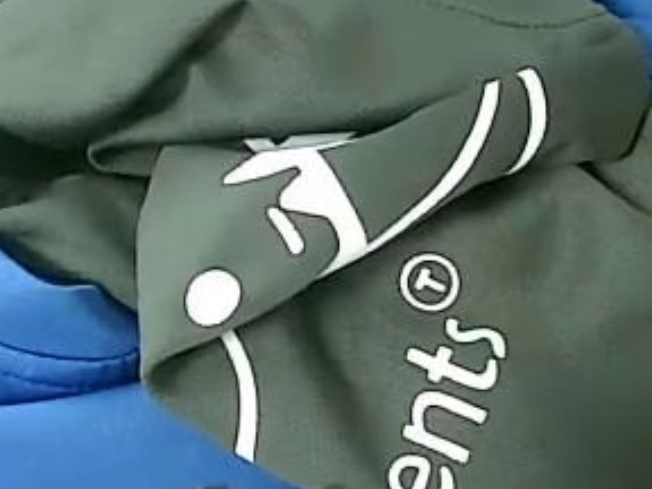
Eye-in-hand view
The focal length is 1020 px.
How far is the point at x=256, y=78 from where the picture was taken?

20.2 cm.

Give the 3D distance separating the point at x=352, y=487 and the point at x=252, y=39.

8.8 cm.

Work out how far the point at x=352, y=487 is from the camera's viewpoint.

19.2 cm.

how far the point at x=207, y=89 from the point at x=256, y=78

1.0 cm.

